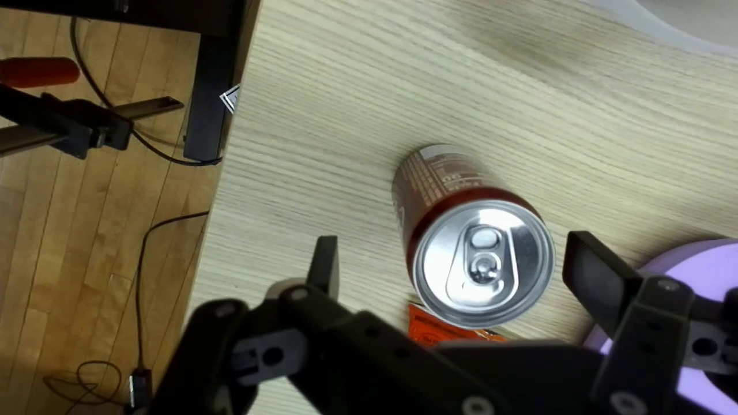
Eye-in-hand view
Tell me the distance between the camera and the Dr Pepper can seen at column 469, row 237.
=> Roughly 15.6 centimeters
Tell me the distance between the camera and the spot at column 120, row 316.
=> Roughly 113.9 centimeters
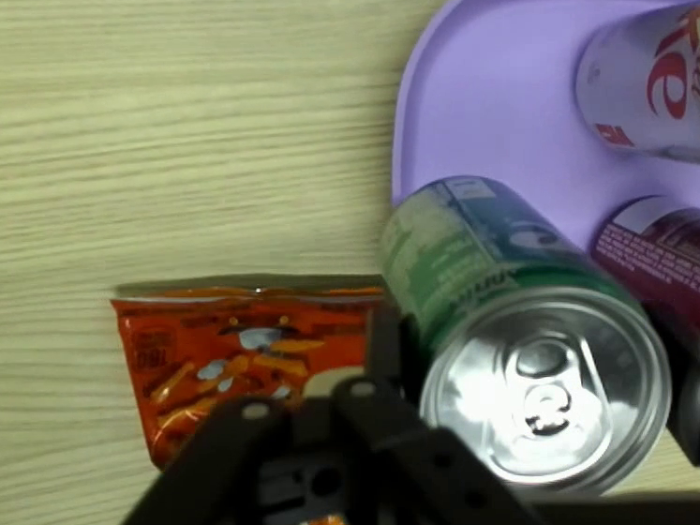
Tell me the distance between the camera and the green soda can seen at column 483, row 259.
=> Roughly 15.3 centimeters
Tell me the distance between the camera and the purple tray seen at column 492, row 90.
=> Roughly 28.4 centimeters
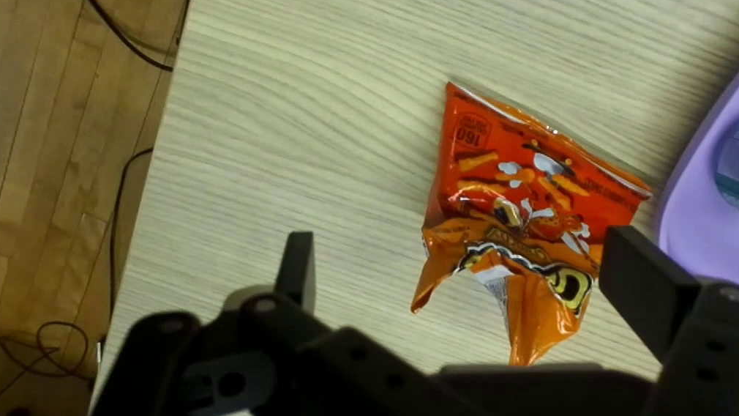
Tell me the distance between the camera and the spot at column 266, row 395.
=> Roughly 11.0 centimeters
Tell me the distance between the camera and the spot at column 260, row 42.
=> Roughly 27.5 centimeters
